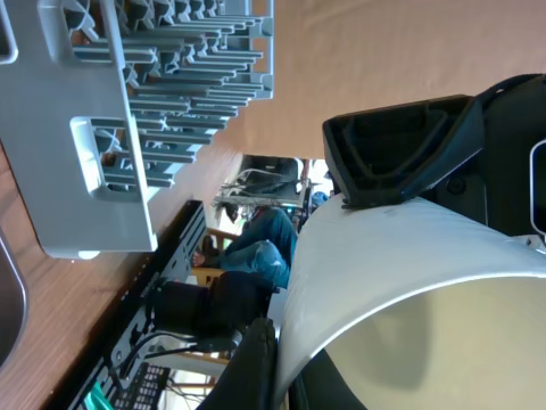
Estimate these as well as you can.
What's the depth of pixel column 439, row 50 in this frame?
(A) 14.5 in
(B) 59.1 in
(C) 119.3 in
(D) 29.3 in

(D) 29.3 in

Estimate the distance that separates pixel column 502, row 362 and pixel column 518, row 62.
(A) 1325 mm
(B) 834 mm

(B) 834 mm

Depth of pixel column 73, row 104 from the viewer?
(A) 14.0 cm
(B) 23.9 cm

(B) 23.9 cm

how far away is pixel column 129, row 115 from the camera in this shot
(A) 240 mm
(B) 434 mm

(A) 240 mm

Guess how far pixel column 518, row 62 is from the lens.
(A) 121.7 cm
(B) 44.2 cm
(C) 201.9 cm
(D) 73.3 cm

(D) 73.3 cm

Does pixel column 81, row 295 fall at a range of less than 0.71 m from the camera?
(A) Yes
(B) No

(A) Yes

